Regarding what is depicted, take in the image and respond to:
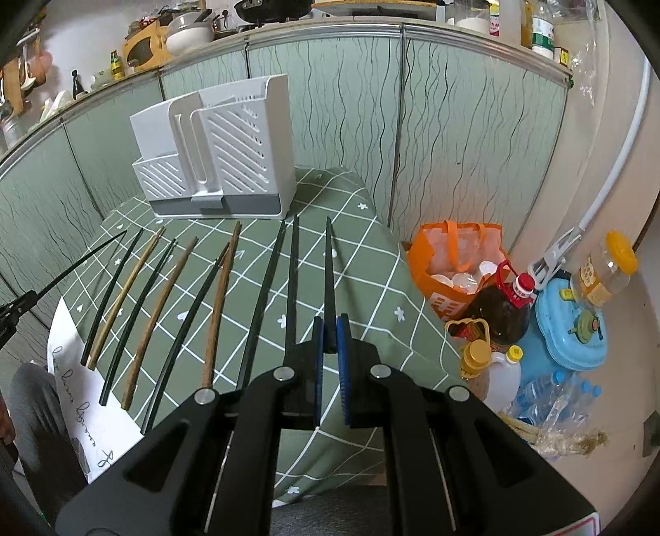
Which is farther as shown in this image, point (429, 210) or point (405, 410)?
point (429, 210)

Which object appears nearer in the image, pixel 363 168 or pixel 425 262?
pixel 425 262

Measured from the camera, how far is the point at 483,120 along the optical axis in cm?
46.3

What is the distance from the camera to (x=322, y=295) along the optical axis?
25.1 centimetres

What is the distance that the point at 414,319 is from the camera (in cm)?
23.9

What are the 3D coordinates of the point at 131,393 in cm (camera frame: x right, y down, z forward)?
(-19.4, 12.8, 17.0)

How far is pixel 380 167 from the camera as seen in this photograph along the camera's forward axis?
0.686m

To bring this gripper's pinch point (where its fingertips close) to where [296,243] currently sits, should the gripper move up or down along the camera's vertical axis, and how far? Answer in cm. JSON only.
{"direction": "up", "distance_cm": 6.1}

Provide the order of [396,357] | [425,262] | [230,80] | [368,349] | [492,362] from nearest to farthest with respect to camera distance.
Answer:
[368,349] → [396,357] → [492,362] → [425,262] → [230,80]

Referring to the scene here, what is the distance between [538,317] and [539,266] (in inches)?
5.34

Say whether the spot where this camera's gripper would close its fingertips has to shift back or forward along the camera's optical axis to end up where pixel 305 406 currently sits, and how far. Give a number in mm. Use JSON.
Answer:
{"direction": "back", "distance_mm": 60}

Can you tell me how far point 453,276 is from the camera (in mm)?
578

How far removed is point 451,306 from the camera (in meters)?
0.512

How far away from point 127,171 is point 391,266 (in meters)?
0.998

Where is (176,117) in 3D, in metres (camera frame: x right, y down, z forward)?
(-0.190, -0.185, 0.239)

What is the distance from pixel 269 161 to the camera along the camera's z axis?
27.3 centimetres

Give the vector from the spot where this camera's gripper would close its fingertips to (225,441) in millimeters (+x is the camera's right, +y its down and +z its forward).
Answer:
(-33, 20, -68)

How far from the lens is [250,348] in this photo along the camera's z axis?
0.697ft

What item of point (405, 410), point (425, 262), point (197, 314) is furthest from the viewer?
point (425, 262)

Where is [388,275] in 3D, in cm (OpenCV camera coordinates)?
(6.5, 1.2, 26.4)

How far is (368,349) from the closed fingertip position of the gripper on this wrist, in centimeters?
3.5

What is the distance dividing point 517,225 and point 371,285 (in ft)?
2.173

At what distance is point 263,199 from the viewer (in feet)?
1.034

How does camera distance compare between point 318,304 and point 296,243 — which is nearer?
point 318,304

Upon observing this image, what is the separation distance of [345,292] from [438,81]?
556 millimetres

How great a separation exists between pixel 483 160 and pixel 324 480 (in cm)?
72.5

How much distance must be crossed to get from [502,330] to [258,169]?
539 millimetres
